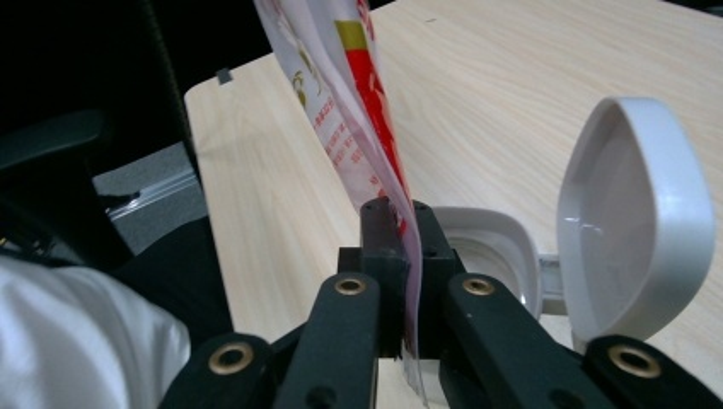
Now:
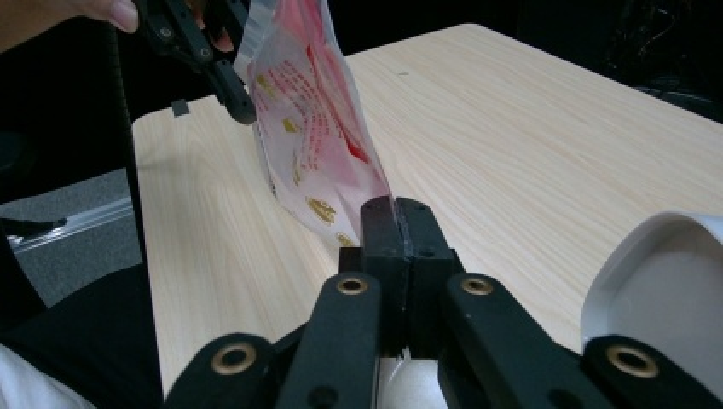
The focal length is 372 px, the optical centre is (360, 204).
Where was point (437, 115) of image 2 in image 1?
[463, 58]
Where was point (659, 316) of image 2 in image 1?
[610, 197]
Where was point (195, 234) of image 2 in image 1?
[245, 184]
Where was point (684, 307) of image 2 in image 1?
[624, 184]
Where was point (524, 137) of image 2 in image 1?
[551, 71]
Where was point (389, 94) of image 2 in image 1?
[416, 43]
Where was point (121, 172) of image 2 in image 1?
[180, 147]
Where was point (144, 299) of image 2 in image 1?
[210, 244]
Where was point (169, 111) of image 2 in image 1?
[215, 80]
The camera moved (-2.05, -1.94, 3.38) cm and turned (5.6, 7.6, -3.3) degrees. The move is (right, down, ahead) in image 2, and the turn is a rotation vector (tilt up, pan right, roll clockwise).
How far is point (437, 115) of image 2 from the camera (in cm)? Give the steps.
Same point in image 1: (463, 58)
Lens distortion: small
Corrected for the turn = (463, 58) rotated by (-5.6, -7.6, 3.3) degrees = (416, 106)
Disparity in x = 416 − 437 = -21 px
Pixels from centre = 416 − 360 = 56 px
Depth = (focal length × move right − pixels from centre × move ahead) ÷ disparity = (372 × (-2.05) − 56 × 3.38) ÷ (-21) = (-762.6 − 189.28) ÷ (-21) = -951.88 ÷ (-21) = 45.3 cm
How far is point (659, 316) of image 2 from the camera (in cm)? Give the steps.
Same point in image 1: (610, 197)
Lens distortion: small
Corrected for the turn = (610, 197) rotated by (-5.6, -7.6, 3.3) degrees = (544, 245)
Disparity in x = 544 − 659 = -115 px
Pixels from centre = 544 − 360 = 184 px
Depth = (focal length × move right − pixels from centre × move ahead) ÷ disparity = (372 × (-2.05) − 184 × 3.38) ÷ (-115) = (-762.6 − 621.92) ÷ (-115) = -1384.52 ÷ (-115) = 12.0 cm
